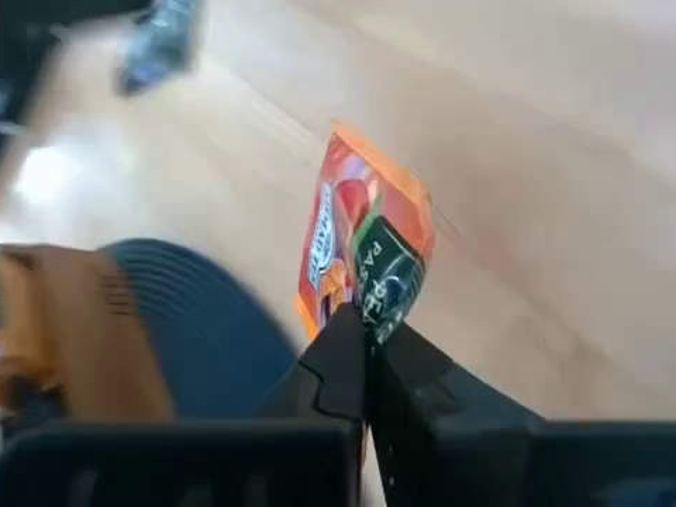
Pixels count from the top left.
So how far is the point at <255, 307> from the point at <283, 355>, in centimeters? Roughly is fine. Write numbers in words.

three centimetres

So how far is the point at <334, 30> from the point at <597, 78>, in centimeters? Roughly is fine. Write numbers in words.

eleven centimetres

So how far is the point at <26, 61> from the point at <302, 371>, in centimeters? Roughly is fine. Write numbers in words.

fifty-three centimetres

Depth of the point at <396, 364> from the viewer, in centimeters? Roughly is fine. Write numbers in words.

eight centimetres

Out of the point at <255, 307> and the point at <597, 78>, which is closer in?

the point at <597, 78>

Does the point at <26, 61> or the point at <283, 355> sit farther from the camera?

the point at <26, 61>

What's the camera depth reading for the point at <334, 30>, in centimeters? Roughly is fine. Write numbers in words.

twenty centimetres

